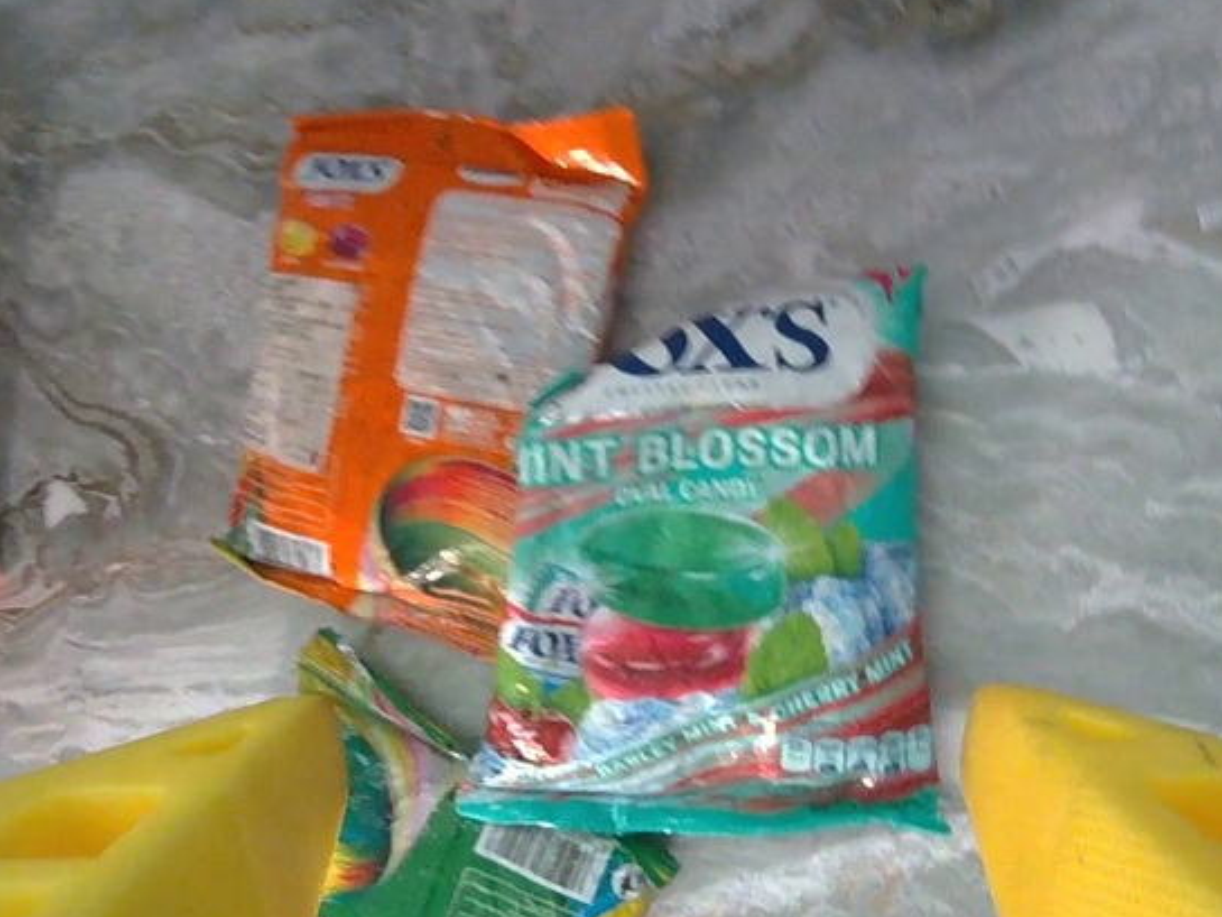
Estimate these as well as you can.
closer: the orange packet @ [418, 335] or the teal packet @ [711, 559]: the teal packet
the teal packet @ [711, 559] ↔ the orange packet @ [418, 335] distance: 11.1 centimetres
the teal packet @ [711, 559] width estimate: 10.3 centimetres
